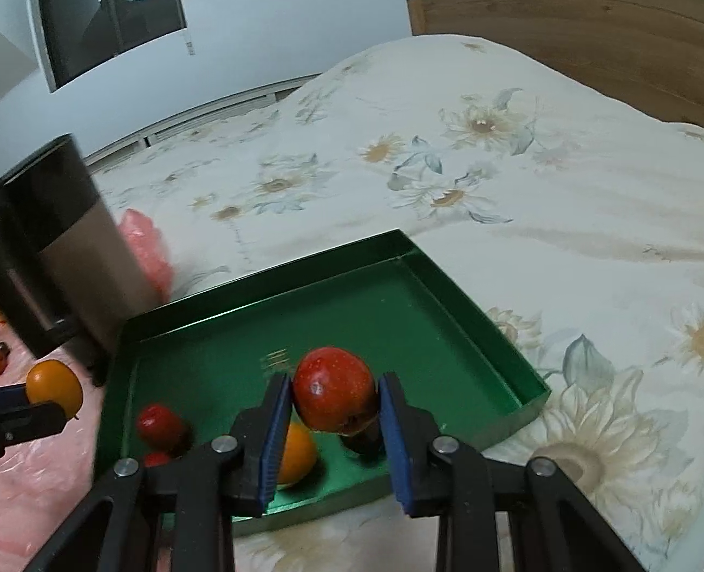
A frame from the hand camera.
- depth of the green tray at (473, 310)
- 235 millimeters
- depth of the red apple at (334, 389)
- 102 millimeters
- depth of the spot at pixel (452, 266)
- 314 millimeters
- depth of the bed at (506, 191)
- 395 millimeters
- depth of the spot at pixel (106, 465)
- 164 millimeters
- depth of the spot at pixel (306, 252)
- 357 millimeters
